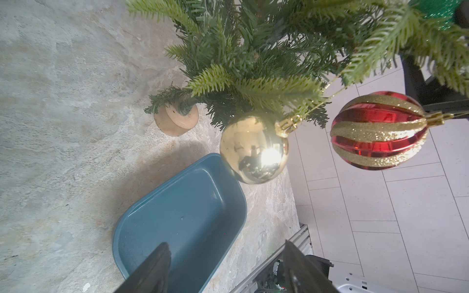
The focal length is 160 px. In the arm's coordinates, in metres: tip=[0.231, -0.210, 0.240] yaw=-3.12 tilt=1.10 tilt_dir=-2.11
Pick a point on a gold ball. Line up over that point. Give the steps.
Gold ball: at (253, 149)
Where the gripper would land: (117, 234)
Error right in the picture ~ 0.015 m
Error up in the picture ~ 0.060 m
Picture right, in the arm's axes = (cos(yaw), sin(yaw)) = (cos(-3.12), sin(-3.12)) = (-1.000, -0.022)
Picture up, in the arm's axes = (-sin(yaw), cos(yaw)) = (0.022, -1.000)
Move = error right * picture right + error up * picture up = 0.015 * (-1.000, -0.022) + 0.060 * (0.022, -1.000) = (-0.014, -0.060) m
New position = tip + move = (0.231, -0.210) + (-0.014, -0.060) = (0.217, -0.270) m
Distance to move = sqrt((-0.014)**2 + (-0.060)**2) = 0.062 m
Lined up already (within 0.02 m)? 0.062 >= 0.02, so no
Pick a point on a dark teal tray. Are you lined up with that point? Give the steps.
Dark teal tray: at (191, 214)
Where the gripper would land: (117, 234)
Error right in the picture ~ 0.125 m
Error up in the picture ~ 0.030 m
Picture right, in the arm's axes = (cos(yaw), sin(yaw)) = (cos(-3.12), sin(-3.12)) = (-1.000, -0.022)
Picture up, in the arm's axes = (-sin(yaw), cos(yaw)) = (0.022, -1.000)
Move = error right * picture right + error up * picture up = 0.125 * (-1.000, -0.022) + 0.030 * (0.022, -1.000) = (-0.124, -0.033) m
New position = tip + move = (0.231, -0.210) + (-0.124, -0.033) = (0.107, -0.243) m
Distance to move = sqrt((-0.124)**2 + (-0.033)**2) = 0.128 m
Lined up (within 0.02 m)? 0.128 >= 0.02, so no
